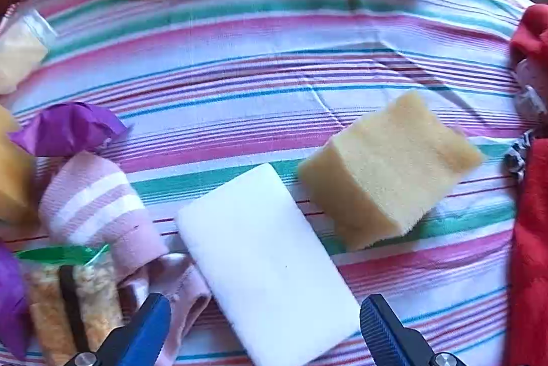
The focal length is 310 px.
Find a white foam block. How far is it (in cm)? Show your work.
Pixel: (272, 278)
Edges: (217, 188), (319, 355)
Apparent size = √((319 − 217)² + (355 − 188)²) = 196 px
Real size ≈ 9.6 cm
Depth = focal length × real size / apparent size = 310 × 9.6 / 196 = 15.2 cm
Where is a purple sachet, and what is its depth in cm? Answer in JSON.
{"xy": [65, 129], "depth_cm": 13.0}
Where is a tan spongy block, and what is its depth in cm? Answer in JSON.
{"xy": [386, 169], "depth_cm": 13.5}
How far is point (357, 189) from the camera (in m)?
0.136
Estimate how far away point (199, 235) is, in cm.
14.8
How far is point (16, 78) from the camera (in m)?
0.164
